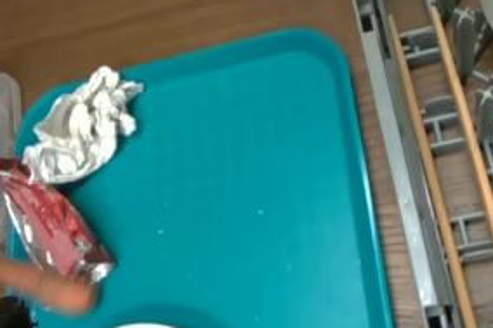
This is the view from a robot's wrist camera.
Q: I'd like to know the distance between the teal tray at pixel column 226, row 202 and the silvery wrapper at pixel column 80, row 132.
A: 13.5 centimeters
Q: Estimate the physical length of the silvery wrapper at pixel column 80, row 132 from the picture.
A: 10.5 centimeters
